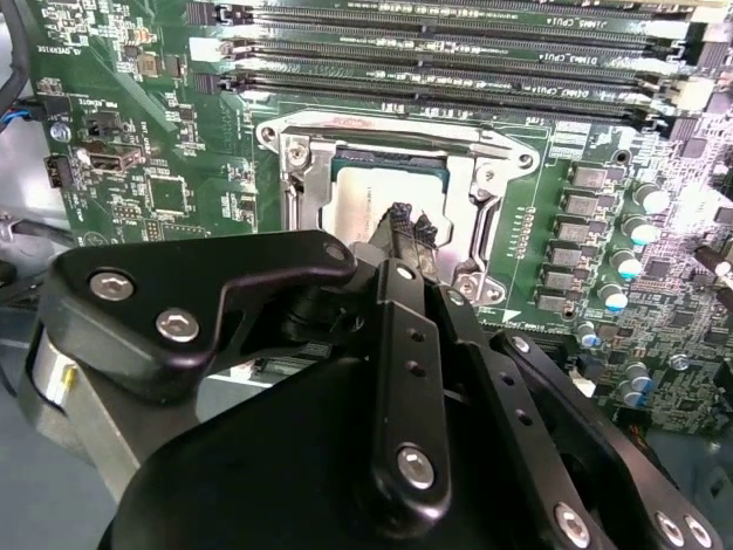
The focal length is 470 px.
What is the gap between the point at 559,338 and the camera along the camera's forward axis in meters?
0.196

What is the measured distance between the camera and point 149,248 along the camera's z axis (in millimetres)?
84

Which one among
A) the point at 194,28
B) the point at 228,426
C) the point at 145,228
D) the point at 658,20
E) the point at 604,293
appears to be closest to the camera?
the point at 228,426

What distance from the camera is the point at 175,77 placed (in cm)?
16.8

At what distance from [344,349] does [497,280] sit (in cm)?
10.3

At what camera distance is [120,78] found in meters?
0.172

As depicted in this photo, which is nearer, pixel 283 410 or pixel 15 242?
pixel 283 410

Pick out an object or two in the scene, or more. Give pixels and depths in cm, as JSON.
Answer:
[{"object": "cpu", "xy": [367, 198], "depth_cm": 17.2}, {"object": "cover", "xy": [396, 129], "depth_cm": 16.4}]

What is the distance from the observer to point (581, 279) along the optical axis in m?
0.182

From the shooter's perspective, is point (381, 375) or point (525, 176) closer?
point (381, 375)

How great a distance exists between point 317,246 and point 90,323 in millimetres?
55

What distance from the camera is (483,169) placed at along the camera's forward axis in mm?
162

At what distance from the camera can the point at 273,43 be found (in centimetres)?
15.5

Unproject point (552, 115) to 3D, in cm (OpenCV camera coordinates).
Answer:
(6.1, -5.3, 15.2)

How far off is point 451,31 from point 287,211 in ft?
0.281

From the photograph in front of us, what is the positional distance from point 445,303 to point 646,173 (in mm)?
97

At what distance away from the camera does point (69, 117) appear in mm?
182

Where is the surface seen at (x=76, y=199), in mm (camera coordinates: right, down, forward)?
(-127, -33, 201)
